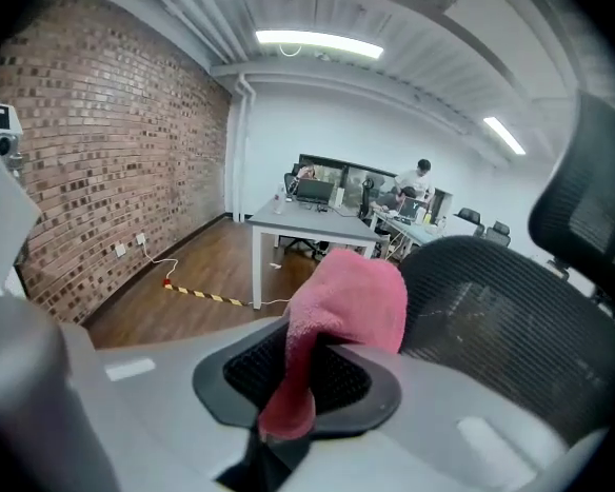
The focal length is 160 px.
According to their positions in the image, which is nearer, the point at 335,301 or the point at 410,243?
the point at 335,301

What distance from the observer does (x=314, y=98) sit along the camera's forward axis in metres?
2.020

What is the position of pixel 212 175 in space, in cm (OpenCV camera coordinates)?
(-153.5, -114.4, 219.7)

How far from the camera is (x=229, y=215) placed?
2.935 m

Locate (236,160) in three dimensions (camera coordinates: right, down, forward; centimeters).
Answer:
(-121.0, -146.5, 237.7)

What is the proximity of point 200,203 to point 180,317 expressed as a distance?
5.736ft

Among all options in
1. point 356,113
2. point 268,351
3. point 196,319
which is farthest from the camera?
point 356,113

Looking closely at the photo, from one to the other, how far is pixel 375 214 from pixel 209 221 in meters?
2.564

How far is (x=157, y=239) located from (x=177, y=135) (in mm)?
1198

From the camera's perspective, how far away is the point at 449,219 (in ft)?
3.874

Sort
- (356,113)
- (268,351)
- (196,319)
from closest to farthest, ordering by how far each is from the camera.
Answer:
(268,351) < (196,319) < (356,113)

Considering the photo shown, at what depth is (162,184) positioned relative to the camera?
1258 millimetres

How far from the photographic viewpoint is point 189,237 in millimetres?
1896

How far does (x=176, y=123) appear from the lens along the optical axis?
1161mm

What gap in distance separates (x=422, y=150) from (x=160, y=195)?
4.066 meters

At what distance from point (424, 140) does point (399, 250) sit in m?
2.147

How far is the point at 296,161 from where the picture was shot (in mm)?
2513

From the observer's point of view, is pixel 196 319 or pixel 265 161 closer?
pixel 196 319

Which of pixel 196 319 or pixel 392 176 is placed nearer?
pixel 196 319

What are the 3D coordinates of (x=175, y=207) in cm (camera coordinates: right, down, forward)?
(-158.5, -46.7, 153.6)

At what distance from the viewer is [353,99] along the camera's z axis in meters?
2.011

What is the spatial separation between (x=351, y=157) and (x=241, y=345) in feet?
9.800

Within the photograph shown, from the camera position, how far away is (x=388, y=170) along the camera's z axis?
2553mm
